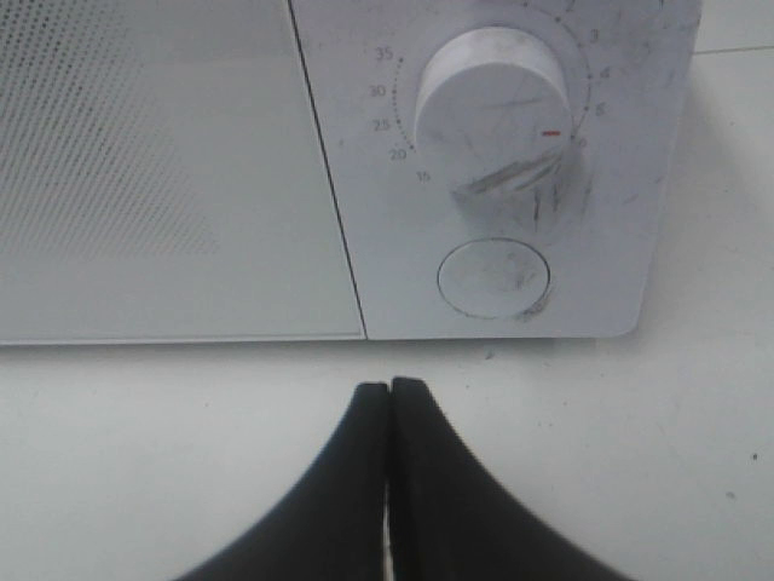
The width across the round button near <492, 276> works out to 4 cm.
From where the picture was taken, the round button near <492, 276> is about 20 cm away.
